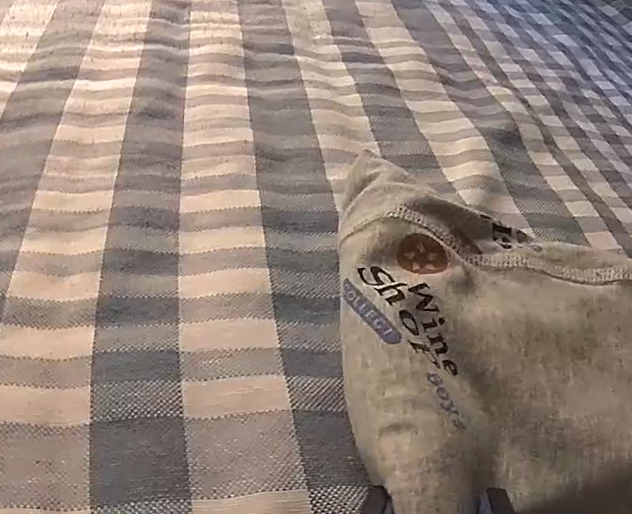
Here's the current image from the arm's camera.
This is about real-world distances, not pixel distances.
Point x=4, y=464 lies at a distance from point x=364, y=198 of about 154mm.
The camera sees point x=118, y=293 at a depth of 222mm.
The camera is separated from point x=4, y=464 by 165mm.
